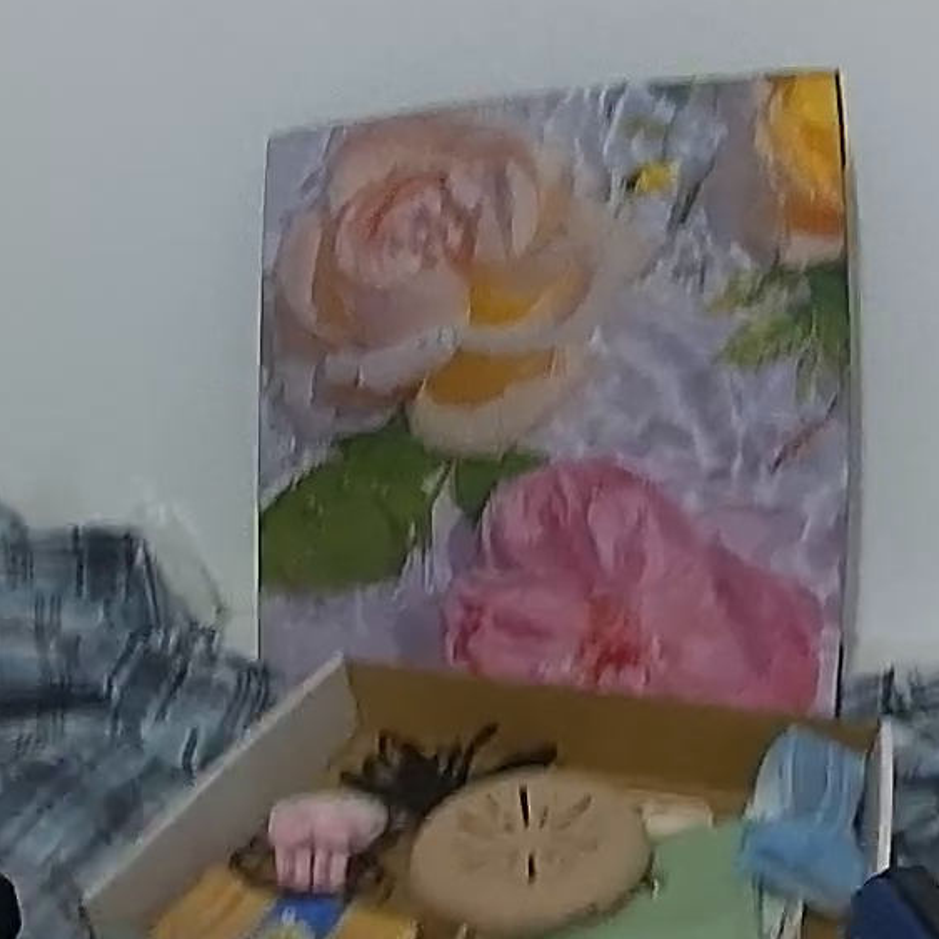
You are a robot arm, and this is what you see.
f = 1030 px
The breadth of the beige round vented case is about 8.2 centimeters.
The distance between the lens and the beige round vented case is 33.7 centimeters.
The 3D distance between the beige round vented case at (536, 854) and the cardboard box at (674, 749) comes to 9.5 centimeters.
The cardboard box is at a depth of 40.2 centimeters.
